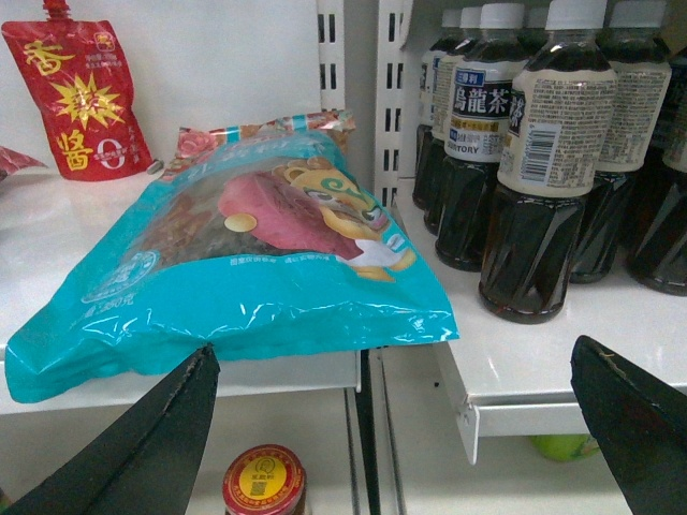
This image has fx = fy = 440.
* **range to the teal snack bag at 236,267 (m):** 0.219
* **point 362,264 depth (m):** 0.232
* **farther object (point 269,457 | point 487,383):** point 269,457
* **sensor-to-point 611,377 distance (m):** 0.086
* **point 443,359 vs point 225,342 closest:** point 225,342
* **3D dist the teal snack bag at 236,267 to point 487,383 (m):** 0.169
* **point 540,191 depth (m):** 0.272
